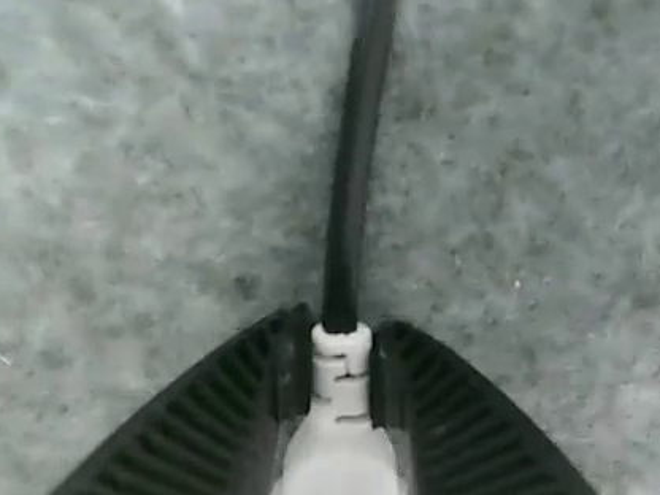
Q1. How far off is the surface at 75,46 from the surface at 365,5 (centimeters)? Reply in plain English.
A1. Straight-line distance, the surface at 365,5 to the surface at 75,46: 4.4 centimeters.

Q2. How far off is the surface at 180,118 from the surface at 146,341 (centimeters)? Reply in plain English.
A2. Straight-line distance, the surface at 146,341 to the surface at 180,118: 4.1 centimeters.

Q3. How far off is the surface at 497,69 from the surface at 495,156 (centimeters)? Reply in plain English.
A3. Straight-line distance, the surface at 495,156 to the surface at 497,69: 1.4 centimeters.

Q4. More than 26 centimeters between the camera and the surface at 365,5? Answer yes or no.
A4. no

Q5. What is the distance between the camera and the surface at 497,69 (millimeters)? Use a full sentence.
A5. In camera coordinates, the surface at 497,69 has a depth of 111 millimeters.

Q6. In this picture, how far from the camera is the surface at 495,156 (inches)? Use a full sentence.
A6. The distance between the lens and the surface at 495,156 is 4.6 inches.

